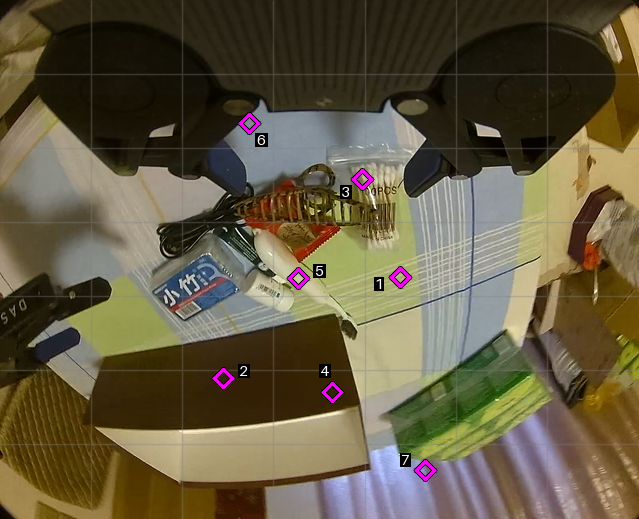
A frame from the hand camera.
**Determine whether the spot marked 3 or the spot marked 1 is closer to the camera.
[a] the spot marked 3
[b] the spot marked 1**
a

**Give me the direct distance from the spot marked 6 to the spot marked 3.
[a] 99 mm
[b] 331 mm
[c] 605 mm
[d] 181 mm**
a

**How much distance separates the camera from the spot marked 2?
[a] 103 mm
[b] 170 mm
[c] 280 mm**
c

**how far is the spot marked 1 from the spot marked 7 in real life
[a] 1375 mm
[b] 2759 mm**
a

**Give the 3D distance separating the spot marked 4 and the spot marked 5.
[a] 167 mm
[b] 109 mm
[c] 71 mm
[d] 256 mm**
b

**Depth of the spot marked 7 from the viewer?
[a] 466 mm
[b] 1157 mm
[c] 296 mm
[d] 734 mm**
b

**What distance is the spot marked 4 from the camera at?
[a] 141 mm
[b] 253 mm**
b

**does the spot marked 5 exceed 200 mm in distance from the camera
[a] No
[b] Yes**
b

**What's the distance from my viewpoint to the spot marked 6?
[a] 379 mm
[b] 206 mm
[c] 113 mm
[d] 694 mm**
b

